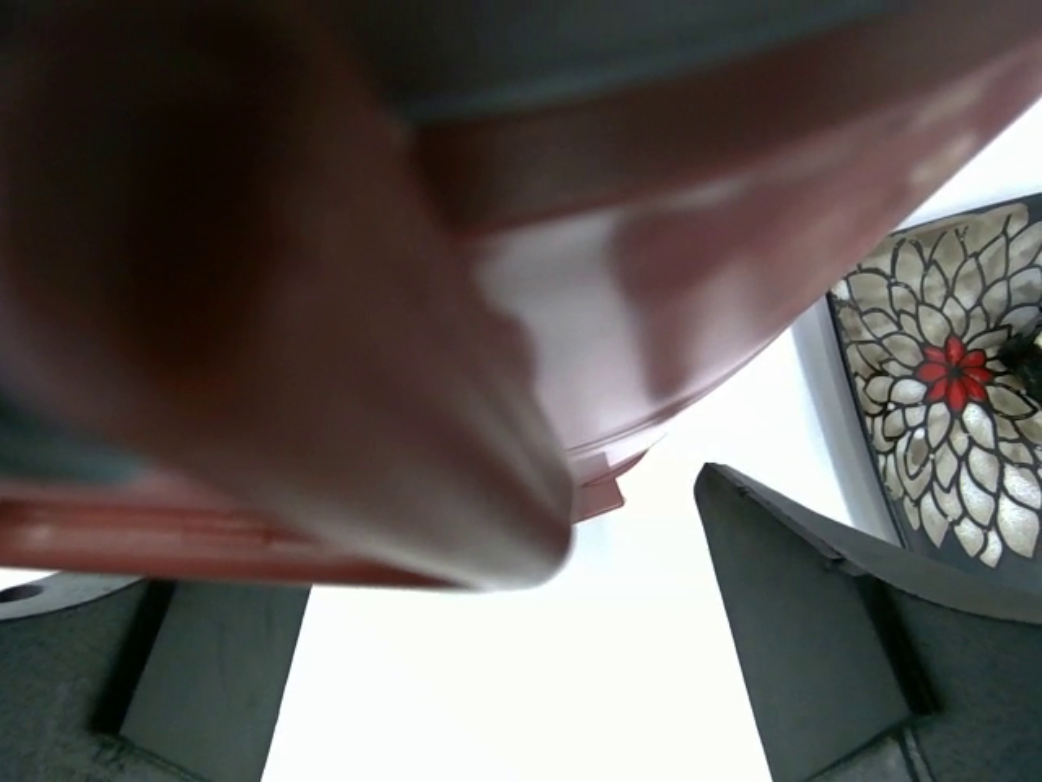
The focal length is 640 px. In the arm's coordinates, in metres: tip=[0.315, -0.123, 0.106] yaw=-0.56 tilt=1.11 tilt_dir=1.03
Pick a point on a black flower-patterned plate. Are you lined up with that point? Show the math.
Black flower-patterned plate: at (928, 310)
Going straight down, the gripper lands at: (521, 507)
Offset right in the image ≈ 0.158 m
Offset up in the image ≈ 0.076 m
Image right, in the arm's axes = (cos(yaw), sin(yaw)) = (cos(-0.56), sin(-0.56)) = (0.847, -0.531)
Image up, in the arm's axes = (-sin(yaw), cos(yaw)) = (0.531, 0.847)
Move = offset right × image right + offset up × image up = 0.158 × (0.847, -0.531) + 0.076 × (0.531, 0.847) = (0.174, -0.020) m
Target = tip + move = (0.315, -0.123) + (0.174, -0.020) = (0.489, -0.143) m
Length of the move = √(0.174² + (-0.020)²) = 0.175 m
Lined up (within 0.02 m)? 0.175 ≥ 0.02, so no
